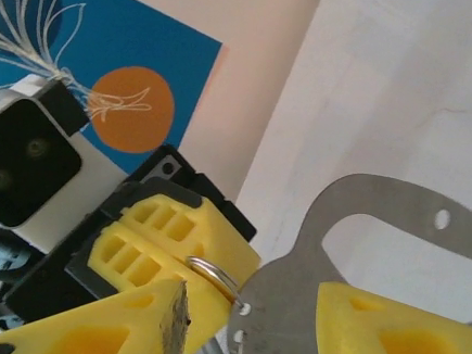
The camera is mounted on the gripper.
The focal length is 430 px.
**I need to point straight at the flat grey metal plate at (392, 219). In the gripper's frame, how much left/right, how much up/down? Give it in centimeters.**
14.7 right, then 19.4 down

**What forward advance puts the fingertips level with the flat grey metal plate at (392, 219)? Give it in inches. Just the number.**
11.5

